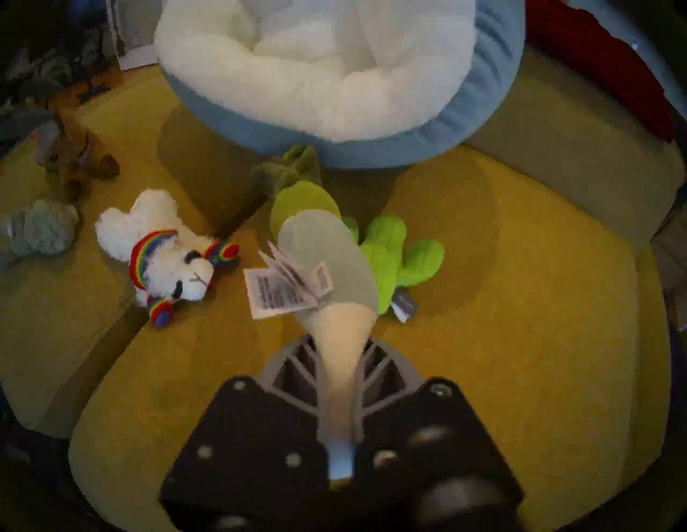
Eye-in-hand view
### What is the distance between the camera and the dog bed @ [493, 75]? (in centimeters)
15.5 centimeters.

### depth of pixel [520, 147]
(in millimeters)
398 millimeters.

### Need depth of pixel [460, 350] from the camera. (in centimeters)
22.1 centimeters.

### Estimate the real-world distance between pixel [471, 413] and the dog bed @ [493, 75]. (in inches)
8.1 inches.

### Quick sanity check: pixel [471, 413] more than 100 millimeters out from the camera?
No.

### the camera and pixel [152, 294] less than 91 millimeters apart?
No.

